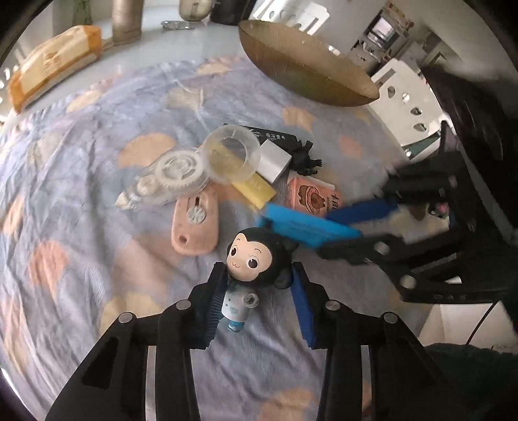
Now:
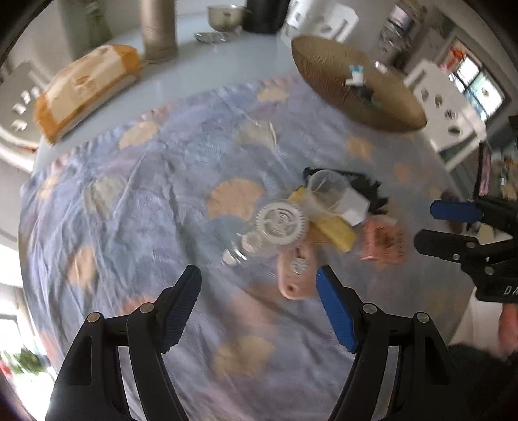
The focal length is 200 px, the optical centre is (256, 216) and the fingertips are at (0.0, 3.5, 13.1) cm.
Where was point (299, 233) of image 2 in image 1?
[196, 178]
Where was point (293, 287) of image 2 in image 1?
[186, 239]
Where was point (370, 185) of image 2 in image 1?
[301, 146]
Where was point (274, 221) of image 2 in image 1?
[173, 166]
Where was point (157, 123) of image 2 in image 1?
[101, 91]
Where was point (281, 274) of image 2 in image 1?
[175, 222]
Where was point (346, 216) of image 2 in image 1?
[263, 170]
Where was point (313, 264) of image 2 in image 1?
[213, 215]
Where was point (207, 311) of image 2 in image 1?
[97, 259]
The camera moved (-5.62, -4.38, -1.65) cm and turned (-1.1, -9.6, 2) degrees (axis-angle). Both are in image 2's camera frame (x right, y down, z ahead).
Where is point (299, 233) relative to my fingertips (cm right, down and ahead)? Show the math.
Same point in image 1: (196, 178)
Lens distortion: small
Corrected for the turn = (196, 178) rotated by (1.1, 9.6, -2) degrees = (230, 177)
Shift in x = 230 - 299 = -69 px
Pixels from centre = 230 - 256 = -26 px
Depth = (focal length · move right - pixels from centre · move ahead) / shift = (200 · (-5.62) - (-26) · (-1.65)) / (-69) = (-1124 - 42.9) / (-69) = -1166.9 / (-69) = 16.9 cm
Right of the camera = (x - centre x) · depth / focal length = (299 - 256) · 16.9 / 200 = 3.6 cm
Down from the camera = (y - centre y) · depth / focal length = (233 - 216) · 16.9 / 200 = 1.4 cm
From the fingertips = (right, down, depth) - fingertips = (3.6, 1.4, 16.9) - (0.0, 3.5, 13.1) = (3.6, -2.1, 3.8) cm
Would the fingertips close on that exact spot? no
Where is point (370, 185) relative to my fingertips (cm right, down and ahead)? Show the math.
Same point in image 1: (301, 146)
Lens distortion: large, but it has little effect on this depth
Corrected for the turn = (301, 146) rotated by (1.1, 9.6, -2) degrees = (336, 136)
Shift in y = 136 - 185 = -49 px
Pixels from centre = 136 - 216 = -80 px
Depth = (focal length · move down - pixels from centre · move ahead) / shift = (200 · (-4.38) - (-80) · (-1.65)) / (-49) = (-876 - 132) / (-49) = -1008 / (-49) = 20.6 cm
Right of the camera ≈ 13.4 cm
Down from the camera ≈ -3.7 cm
From the fingertips = (right, down, depth) - fingertips = (13.4, -3.7, 20.6) - (0.0, 3.5, 13.1) = (13.4, -7.2, 7.5) cm
Would the fingertips close on that exact spot? no
